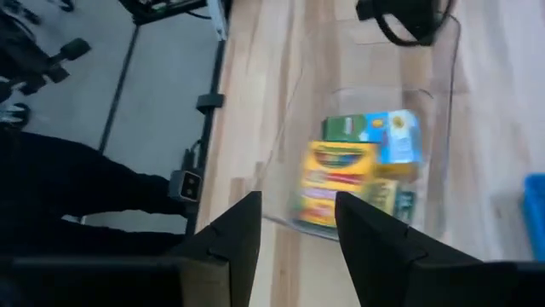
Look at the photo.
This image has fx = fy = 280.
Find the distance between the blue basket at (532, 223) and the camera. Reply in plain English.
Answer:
Depth: 27.0 centimetres.
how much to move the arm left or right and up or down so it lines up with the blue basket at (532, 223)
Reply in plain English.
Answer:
That's 24.5 centimetres to the right and 10.2 centimetres down.
